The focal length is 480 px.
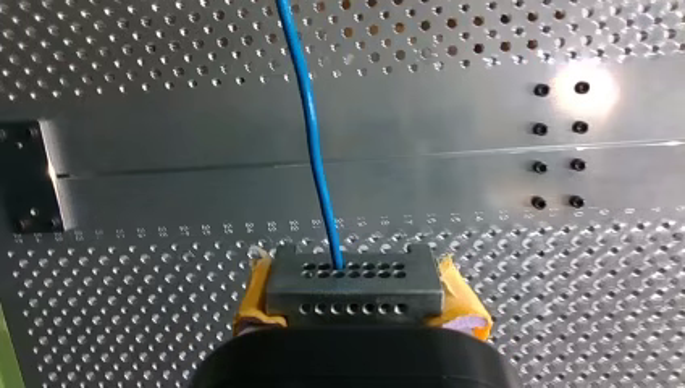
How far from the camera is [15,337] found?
48.2cm

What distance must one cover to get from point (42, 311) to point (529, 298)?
45.6cm

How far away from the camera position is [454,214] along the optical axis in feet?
1.357

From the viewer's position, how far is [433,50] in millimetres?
380

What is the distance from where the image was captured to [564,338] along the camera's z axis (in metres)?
0.437

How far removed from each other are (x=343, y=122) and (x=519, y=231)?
17.6 cm

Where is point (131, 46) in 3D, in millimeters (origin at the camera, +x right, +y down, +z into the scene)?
(-174, -132, 398)

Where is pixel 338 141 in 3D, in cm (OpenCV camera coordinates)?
(-0.5, -5.5, 40.5)

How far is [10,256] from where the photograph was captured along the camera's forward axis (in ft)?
1.507

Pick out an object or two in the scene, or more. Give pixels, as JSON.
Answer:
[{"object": "cable", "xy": [312, 130]}]

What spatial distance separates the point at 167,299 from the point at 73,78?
209 millimetres

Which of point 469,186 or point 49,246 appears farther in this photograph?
point 49,246

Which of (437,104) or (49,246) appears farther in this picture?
(49,246)

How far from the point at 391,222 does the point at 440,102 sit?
10.7 centimetres

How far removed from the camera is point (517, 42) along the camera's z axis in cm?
37.4

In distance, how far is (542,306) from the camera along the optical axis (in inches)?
16.88

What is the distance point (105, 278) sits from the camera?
458 mm

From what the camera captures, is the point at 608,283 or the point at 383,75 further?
the point at 608,283
